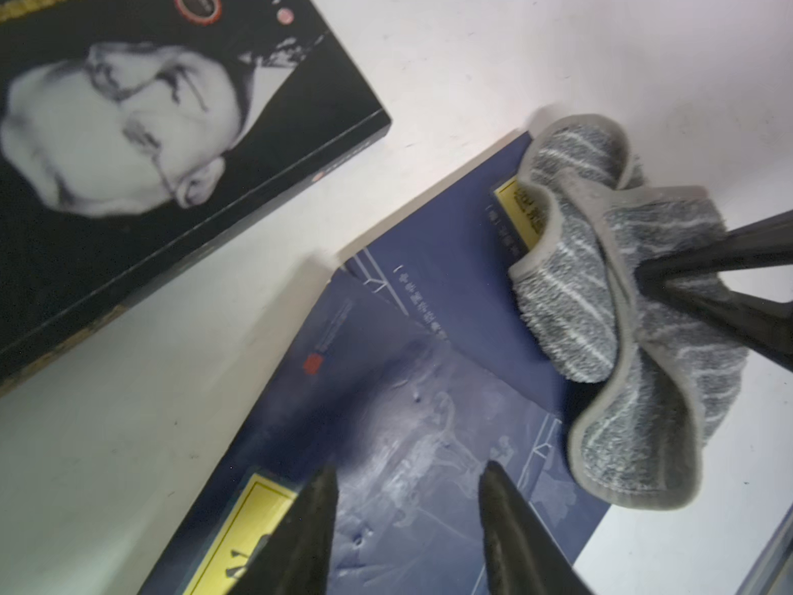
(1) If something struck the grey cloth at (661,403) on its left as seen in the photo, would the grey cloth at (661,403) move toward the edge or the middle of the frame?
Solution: the edge
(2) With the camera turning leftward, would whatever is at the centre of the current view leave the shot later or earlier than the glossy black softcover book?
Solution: earlier
